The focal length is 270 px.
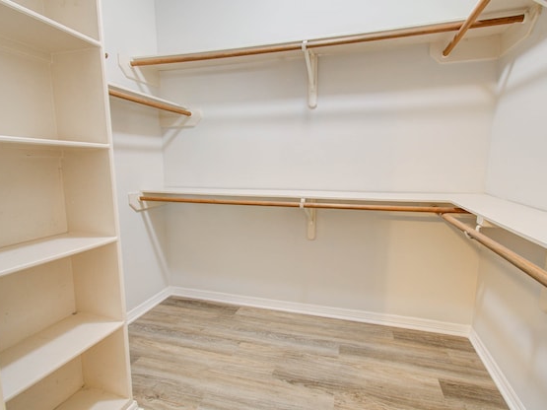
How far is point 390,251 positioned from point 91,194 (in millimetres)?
1822

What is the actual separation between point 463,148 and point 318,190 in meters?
0.97

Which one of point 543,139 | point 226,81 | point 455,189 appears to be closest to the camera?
point 543,139

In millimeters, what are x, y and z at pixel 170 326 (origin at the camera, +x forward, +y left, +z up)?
(2017, 741, -892)

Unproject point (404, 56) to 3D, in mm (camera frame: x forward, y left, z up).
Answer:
(1698, -851, 956)

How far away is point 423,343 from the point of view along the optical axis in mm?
1741

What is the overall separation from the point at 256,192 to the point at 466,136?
141 cm

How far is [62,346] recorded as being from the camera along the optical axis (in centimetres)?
115

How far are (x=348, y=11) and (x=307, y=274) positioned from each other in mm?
1882

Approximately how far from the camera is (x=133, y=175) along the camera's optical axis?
2076 mm

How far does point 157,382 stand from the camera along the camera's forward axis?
1.52 m

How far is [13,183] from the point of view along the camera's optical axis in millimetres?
1146

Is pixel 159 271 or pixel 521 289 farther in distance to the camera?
pixel 159 271

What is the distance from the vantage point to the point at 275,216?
2131 millimetres

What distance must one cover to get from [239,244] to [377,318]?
122 centimetres

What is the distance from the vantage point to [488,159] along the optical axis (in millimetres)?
1621

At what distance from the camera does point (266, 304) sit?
224cm

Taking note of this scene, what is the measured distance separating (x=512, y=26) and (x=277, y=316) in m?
2.34

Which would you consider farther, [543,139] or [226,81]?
[226,81]

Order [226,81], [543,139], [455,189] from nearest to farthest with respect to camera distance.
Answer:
[543,139], [455,189], [226,81]

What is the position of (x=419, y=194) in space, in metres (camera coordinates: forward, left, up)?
(1.70, -0.95, 0.07)

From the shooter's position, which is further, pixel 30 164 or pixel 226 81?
pixel 226 81

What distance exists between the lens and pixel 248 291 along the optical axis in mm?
2287
